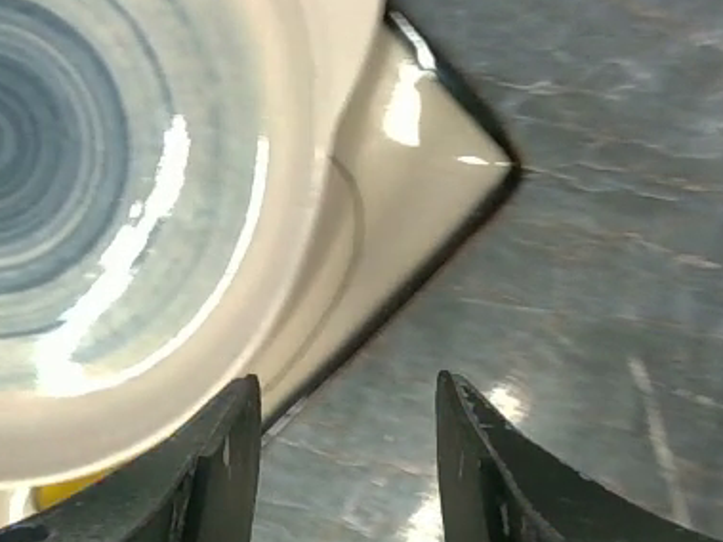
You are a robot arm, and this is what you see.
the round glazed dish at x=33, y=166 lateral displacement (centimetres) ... left by 8.6
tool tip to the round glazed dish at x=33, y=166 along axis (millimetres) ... 76
